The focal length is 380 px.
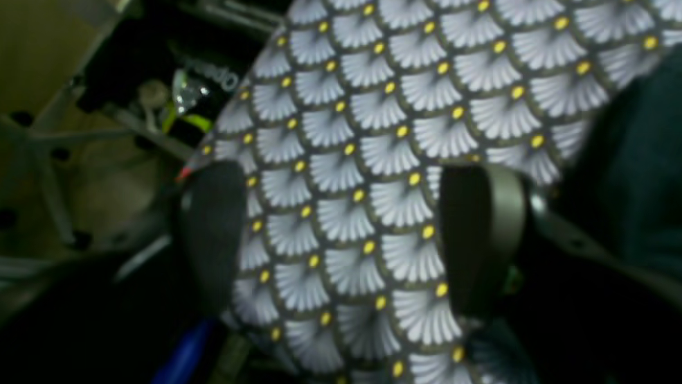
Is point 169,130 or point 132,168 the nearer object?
point 169,130

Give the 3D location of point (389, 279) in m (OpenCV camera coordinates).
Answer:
(0.023, 0.041, 0.174)

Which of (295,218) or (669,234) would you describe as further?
(295,218)

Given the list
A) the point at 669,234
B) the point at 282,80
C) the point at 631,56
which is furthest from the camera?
the point at 282,80

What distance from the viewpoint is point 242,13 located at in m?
0.854

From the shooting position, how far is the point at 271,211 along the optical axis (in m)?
0.203

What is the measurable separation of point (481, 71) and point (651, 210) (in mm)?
96

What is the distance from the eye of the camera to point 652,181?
0.145 metres

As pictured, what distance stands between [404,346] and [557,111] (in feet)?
0.418

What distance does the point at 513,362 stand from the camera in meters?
0.149

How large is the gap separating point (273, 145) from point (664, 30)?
7.69 inches

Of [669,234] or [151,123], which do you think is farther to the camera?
[151,123]

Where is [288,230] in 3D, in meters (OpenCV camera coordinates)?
(-0.027, 0.020, 0.196)

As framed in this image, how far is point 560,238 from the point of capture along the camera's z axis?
0.073 metres

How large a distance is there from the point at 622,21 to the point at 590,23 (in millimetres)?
13

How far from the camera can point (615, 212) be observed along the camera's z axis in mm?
147

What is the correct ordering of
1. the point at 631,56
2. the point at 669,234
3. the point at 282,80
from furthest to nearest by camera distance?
the point at 282,80
the point at 631,56
the point at 669,234

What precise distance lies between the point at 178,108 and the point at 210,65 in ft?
0.404

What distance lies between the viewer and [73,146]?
4.420 ft

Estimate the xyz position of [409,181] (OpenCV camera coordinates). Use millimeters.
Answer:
(34, -5, 185)

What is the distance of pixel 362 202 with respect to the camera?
0.189 m

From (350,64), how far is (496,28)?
78mm

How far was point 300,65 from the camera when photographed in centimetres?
22.5
